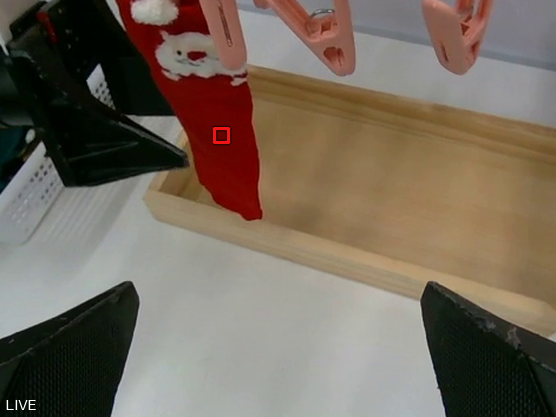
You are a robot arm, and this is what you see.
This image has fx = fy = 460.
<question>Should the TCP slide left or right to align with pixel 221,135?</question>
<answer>Left.</answer>
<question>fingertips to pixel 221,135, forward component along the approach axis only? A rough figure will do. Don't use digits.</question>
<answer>Nineteen centimetres.</answer>
